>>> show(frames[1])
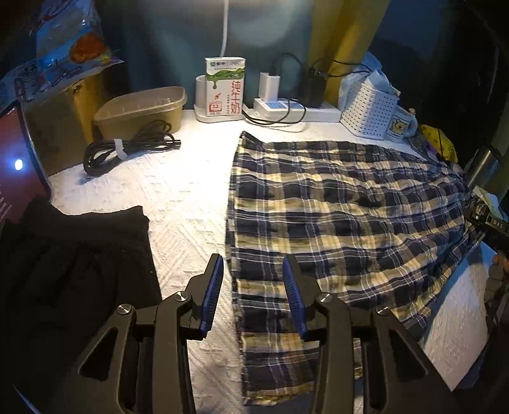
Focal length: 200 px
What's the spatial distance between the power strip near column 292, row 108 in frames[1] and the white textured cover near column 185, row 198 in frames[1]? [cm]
27.1 cm
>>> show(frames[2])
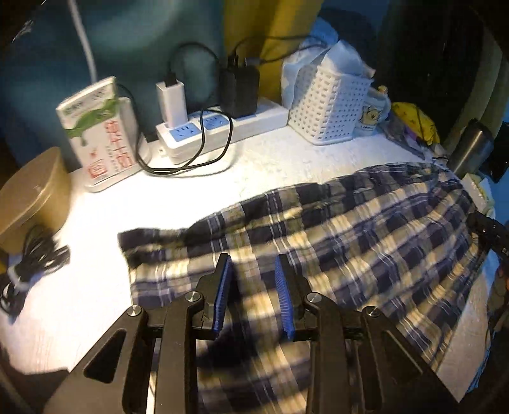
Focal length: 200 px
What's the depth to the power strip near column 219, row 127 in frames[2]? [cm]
22.2 cm
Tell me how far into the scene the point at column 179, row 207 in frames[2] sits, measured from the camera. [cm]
18.0 cm
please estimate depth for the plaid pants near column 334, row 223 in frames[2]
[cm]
15.9 cm
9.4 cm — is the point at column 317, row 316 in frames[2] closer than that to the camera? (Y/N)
Y
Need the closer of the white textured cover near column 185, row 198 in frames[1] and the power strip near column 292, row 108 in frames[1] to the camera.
the white textured cover
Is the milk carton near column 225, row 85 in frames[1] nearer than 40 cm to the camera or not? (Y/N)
Y
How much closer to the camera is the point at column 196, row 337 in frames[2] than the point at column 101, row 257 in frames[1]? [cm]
5.1 cm
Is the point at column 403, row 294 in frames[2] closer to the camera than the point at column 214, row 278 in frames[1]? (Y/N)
N
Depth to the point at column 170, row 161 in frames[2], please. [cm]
21.1 cm
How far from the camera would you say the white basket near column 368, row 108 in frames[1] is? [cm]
29.5 cm
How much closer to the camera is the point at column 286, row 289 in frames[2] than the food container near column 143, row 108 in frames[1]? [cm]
14.4 cm
